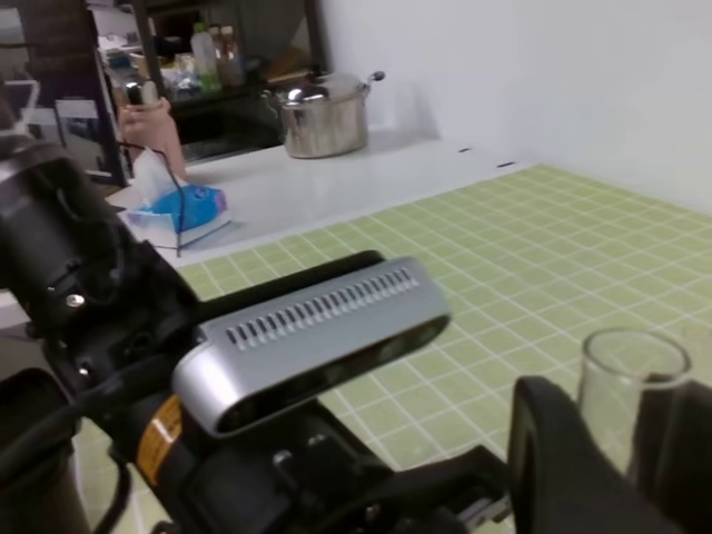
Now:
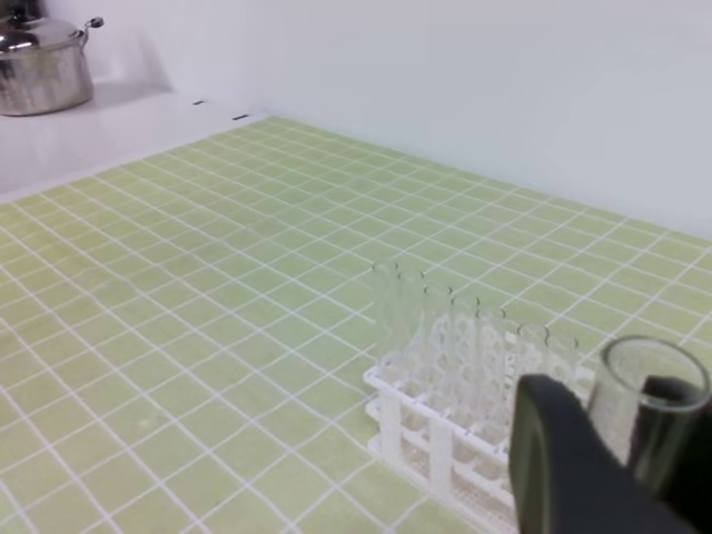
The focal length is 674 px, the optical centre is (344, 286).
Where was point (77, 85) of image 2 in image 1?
[355, 132]
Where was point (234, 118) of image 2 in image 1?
[498, 165]
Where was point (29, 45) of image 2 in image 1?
[321, 96]
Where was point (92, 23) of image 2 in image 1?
[375, 77]
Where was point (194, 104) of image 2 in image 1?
[459, 151]
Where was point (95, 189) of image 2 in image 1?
[370, 228]
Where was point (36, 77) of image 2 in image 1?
[323, 125]
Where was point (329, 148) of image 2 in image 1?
[602, 200]
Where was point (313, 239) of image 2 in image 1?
[583, 293]
